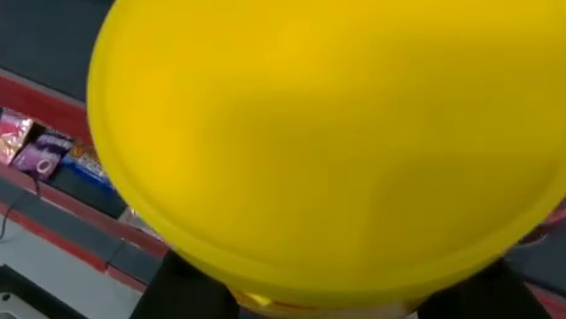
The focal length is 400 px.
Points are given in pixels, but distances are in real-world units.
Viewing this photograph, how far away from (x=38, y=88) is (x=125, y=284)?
35.29 inches

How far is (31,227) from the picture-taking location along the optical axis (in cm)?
128.1

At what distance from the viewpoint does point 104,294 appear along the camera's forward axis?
117.8cm

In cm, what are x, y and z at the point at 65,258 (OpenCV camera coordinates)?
(-67.9, 31.0, 124.9)

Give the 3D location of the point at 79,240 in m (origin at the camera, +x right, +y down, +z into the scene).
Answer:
(-0.620, 0.248, 1.225)

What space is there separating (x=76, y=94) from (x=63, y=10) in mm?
164

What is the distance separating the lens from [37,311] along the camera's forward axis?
39.3 cm

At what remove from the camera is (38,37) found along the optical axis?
1.571 ft

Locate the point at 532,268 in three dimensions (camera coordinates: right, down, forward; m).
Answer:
(0.173, 0.076, 0.273)

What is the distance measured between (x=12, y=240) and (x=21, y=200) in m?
0.131

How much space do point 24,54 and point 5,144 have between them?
0.579 meters

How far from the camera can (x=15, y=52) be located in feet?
1.521

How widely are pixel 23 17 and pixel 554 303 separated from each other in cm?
62.1

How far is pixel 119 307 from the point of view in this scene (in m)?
1.151

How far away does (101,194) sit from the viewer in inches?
32.45

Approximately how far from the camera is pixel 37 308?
15.52 inches

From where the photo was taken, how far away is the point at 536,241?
0.282 m
